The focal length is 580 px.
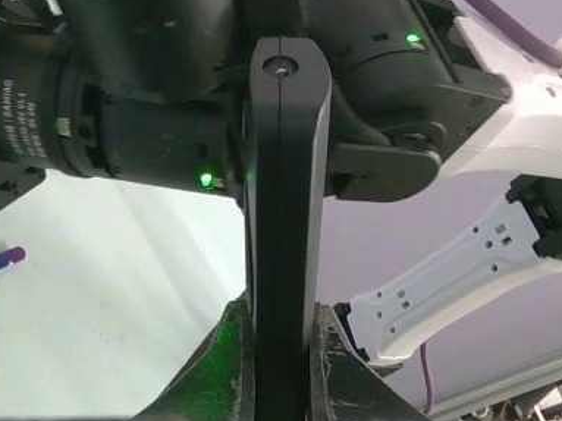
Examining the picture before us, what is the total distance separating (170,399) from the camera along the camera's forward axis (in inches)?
3.39

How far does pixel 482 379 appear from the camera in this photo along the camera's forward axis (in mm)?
866

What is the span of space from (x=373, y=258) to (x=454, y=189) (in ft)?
0.514

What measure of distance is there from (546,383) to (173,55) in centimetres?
83.1

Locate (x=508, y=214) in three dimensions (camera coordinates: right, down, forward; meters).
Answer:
(0.168, 0.003, 0.418)

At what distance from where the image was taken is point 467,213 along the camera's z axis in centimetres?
81.8

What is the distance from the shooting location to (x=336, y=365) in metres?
0.099

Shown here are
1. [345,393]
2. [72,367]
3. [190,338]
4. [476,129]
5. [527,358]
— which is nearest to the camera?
[345,393]

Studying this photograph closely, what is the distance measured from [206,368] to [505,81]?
184 millimetres

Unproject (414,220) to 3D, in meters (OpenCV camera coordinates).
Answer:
(0.195, 0.016, 0.833)

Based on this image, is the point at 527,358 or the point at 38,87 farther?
the point at 527,358

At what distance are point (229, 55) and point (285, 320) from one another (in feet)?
0.341

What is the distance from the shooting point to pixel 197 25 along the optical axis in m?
0.165

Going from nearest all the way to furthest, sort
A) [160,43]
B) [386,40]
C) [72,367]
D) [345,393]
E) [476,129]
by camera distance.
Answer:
[345,393] < [160,43] < [386,40] < [476,129] < [72,367]

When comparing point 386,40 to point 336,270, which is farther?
point 336,270

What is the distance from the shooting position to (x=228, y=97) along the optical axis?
193 mm

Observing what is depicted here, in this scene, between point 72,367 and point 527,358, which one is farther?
point 527,358

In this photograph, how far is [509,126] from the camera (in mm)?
252

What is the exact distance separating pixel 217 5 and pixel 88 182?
1.221 ft

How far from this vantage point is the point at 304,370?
115 millimetres

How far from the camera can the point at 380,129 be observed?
0.661 ft

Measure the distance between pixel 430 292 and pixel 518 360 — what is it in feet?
1.544

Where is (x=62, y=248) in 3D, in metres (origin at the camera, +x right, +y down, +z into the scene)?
(-0.164, 0.029, 0.432)
